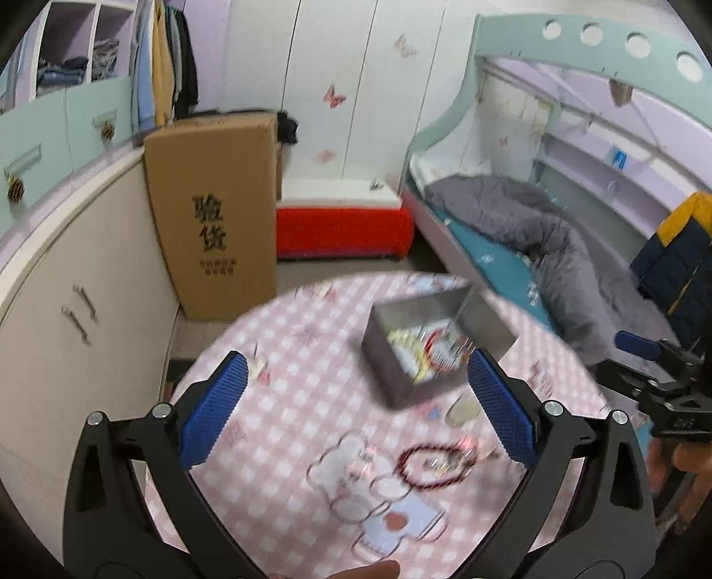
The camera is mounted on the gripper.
Give me the depth of the metal tin at (x=390, y=360). Round it. Reply in plain English.
Maybe 0.23 metres.
Tell me the distance from the viewpoint to the grey duvet at (x=534, y=240). Round it. Reply in plain English.
The camera is 1.03 metres from the grey duvet at (x=534, y=240).
Is the tall cardboard box at (x=217, y=213) in excess of 1.1 metres from the lens? (Y/N)
N.
Depth ordering question: point (x=504, y=248) in front of the red bench at (x=341, y=229) relative to the camera? (Y/N)
Y.
What distance separates the pale flat pendant at (x=462, y=408) from the camera? Round it. Reply in plain English.
0.25 metres.
At what distance from the camera does the pink checked cloth at (x=284, y=401) appear? Round it. Reply in plain English.
Close to 0.24 metres.
Give me the depth of point (x=544, y=254). Round it. Reply in plain English.
Around 0.98 metres.
Is the distance from the camera to point (x=254, y=233) greater than the distance to point (x=266, y=129)? (Y/N)
Y.
